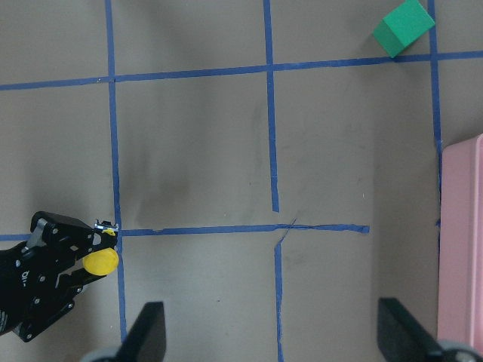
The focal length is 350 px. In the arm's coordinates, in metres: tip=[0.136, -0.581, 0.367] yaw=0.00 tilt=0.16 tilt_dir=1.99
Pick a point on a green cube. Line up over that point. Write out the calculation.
Green cube: at (408, 22)
Going straight down, the gripper lands at: (269, 230)
Gap right in the image ≈ 0.185 m
Gap up in the image ≈ 0.273 m
Image right, in the arm's axes = (cos(yaw), sin(yaw)) = (cos(0.00), sin(0.00)) = (1.000, 0.000)
Image up, in the arm's axes = (-sin(yaw), cos(yaw)) = (0.000, 1.000)
Move = gap right × image right + gap up × image up = 0.185 × (1.000, 0.000) + 0.273 × (0.000, 1.000) = (0.185, 0.273) m
Goal = tip + move = (0.136, -0.581) + (0.185, 0.273) = (0.321, -0.308) m
Length of the move = √(0.185² + 0.273²) = 0.330 m
Lined up before the move (within 0.02 m)? 0.330 ≥ 0.02, so no
